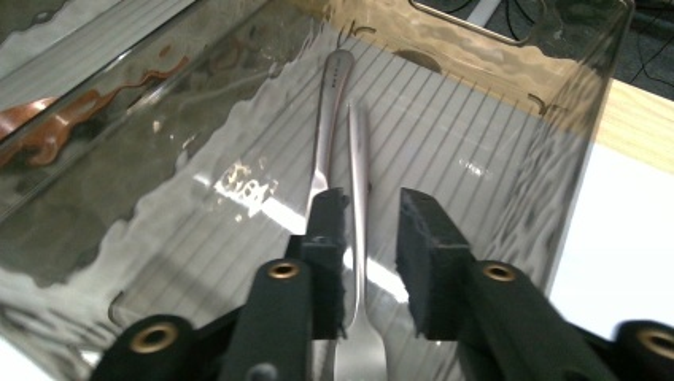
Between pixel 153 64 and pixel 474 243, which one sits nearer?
pixel 153 64

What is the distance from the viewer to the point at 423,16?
0.244 metres

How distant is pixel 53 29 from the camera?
0.249 m

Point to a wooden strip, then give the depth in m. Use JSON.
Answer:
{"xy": [636, 119], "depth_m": 0.238}

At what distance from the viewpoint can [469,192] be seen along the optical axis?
203mm

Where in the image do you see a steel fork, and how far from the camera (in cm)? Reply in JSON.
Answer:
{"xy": [358, 159], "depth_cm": 20.9}

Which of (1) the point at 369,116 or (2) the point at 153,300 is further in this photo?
(1) the point at 369,116

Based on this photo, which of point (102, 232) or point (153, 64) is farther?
point (102, 232)

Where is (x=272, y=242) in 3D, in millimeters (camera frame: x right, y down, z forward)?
(-34, 28, 184)

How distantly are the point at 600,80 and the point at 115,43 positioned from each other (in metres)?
0.304

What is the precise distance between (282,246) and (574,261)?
0.157 metres

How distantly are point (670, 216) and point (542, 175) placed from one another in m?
0.103

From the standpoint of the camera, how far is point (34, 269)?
0.159 meters

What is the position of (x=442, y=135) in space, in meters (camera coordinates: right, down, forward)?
(0.069, -0.035, 0.223)

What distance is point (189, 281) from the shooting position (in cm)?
17.4

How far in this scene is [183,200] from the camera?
0.195 metres

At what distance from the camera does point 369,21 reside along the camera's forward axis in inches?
10.32

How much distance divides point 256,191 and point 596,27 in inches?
8.16

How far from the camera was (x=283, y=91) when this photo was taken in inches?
9.07
